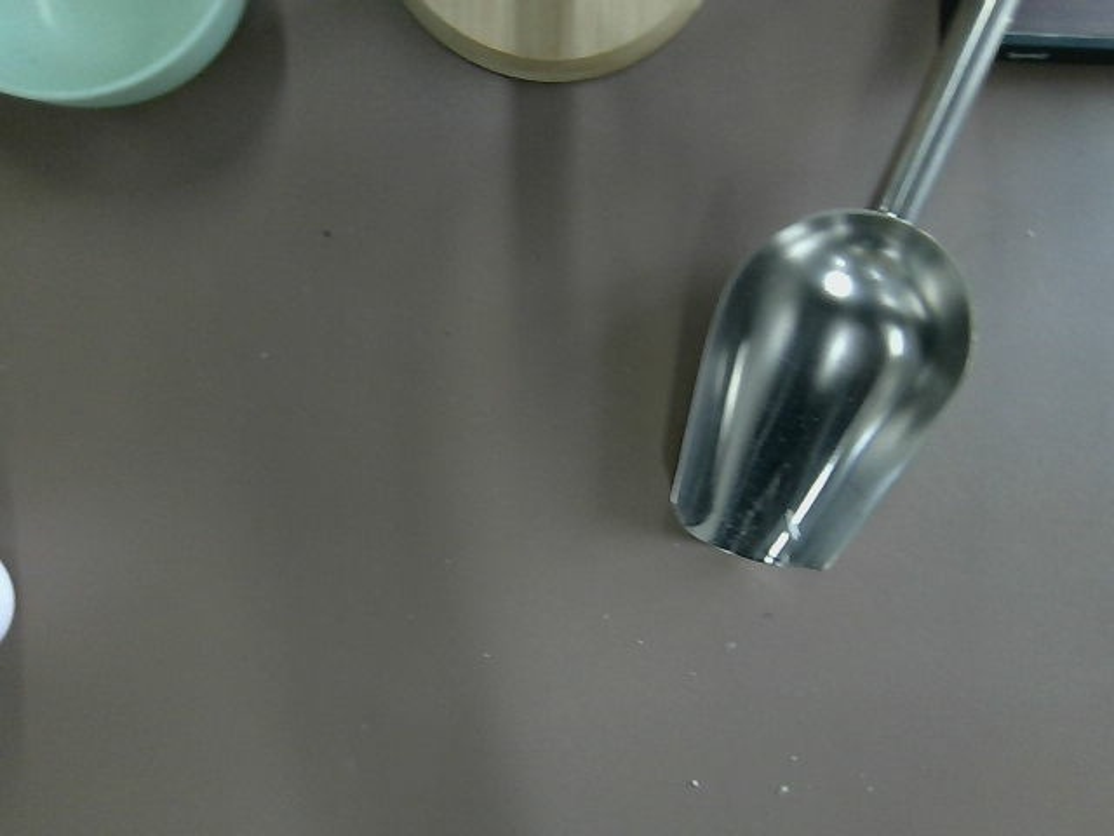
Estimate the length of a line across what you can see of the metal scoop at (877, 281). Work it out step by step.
Physical size: about 8.2 cm
Edges: (791, 227), (969, 340)
Apparent size = sqrt((969 - 791)^2 + (340 - 227)^2) = 211 px
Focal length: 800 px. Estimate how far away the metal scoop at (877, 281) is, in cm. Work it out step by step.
Distance = focal length * physical size / apparent size = 800 * 8.2 / 211 = 31.1 cm
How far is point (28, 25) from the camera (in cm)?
31.5
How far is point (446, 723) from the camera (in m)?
0.350
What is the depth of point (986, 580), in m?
0.353
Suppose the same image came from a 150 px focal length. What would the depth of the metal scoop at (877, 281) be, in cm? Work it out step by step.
Distance = focal length * physical size / apparent size = 150 * 8.2 / 211 = 5.8 cm
